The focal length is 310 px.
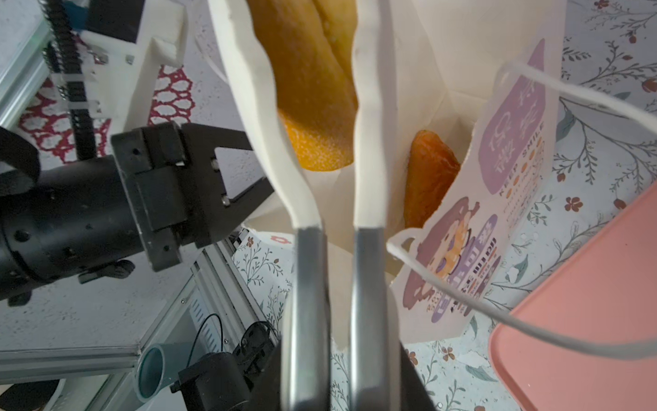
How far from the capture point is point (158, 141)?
0.508 feet

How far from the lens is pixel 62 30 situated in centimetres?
15.8

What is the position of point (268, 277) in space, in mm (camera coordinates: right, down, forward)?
(-101, 113, 551)

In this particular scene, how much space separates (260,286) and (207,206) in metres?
0.401

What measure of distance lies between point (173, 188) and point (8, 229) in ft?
0.247

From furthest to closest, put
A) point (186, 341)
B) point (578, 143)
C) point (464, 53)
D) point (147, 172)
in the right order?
point (186, 341) → point (578, 143) → point (464, 53) → point (147, 172)

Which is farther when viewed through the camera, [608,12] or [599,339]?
[608,12]

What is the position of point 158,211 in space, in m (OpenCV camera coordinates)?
(-0.081, 0.002, 0.153)

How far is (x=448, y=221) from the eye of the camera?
18.0 cm

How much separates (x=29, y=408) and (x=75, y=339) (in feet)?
0.453

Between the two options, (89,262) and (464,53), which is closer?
(89,262)

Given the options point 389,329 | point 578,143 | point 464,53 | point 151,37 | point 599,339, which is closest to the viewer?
point 389,329

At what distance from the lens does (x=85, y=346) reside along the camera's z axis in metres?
0.628

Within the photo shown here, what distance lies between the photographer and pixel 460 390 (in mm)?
352

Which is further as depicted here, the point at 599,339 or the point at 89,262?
the point at 599,339

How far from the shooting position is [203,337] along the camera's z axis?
595 mm

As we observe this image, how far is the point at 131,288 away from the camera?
619 millimetres

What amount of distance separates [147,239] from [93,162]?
0.190 ft

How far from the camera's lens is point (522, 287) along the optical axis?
1.124ft

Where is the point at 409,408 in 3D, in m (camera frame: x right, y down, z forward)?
(0.017, 0.039, 0.068)

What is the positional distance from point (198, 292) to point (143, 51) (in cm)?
54.6

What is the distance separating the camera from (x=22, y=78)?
355 mm

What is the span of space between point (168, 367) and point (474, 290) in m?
0.473
